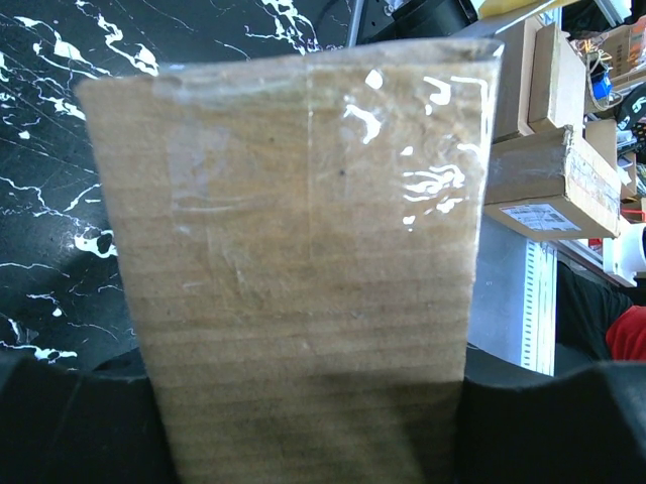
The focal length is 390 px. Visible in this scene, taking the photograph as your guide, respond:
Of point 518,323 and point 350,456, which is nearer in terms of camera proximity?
point 350,456

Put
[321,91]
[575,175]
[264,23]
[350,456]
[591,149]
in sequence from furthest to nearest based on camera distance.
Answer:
[591,149] → [575,175] → [264,23] → [350,456] → [321,91]

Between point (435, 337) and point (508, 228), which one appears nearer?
point (435, 337)

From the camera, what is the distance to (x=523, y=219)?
25.24 inches

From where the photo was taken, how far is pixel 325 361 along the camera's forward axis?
6.1cm

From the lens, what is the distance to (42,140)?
0.988ft

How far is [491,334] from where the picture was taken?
0.629 metres

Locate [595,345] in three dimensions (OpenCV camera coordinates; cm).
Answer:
(64.7, 23.9, 93.1)

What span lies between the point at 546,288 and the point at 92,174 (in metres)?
0.774

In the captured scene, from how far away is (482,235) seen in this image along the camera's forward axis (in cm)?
64.1

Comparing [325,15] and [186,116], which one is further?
[325,15]

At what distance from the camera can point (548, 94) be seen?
63.1 centimetres

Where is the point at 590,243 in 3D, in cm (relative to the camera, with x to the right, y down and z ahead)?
(60.3, -0.5, 88.1)

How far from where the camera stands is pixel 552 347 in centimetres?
75.0

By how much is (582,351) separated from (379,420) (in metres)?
1.064

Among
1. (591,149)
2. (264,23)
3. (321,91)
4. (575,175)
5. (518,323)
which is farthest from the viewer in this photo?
(518,323)

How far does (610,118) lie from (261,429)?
3.430m

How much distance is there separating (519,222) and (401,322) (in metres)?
0.675

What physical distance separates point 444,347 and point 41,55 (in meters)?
0.382

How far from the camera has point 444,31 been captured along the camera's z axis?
0.409m

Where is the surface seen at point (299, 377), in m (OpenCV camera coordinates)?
(-0.004, 0.021, 0.062)

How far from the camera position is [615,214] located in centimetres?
63.6

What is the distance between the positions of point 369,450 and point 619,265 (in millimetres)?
1055
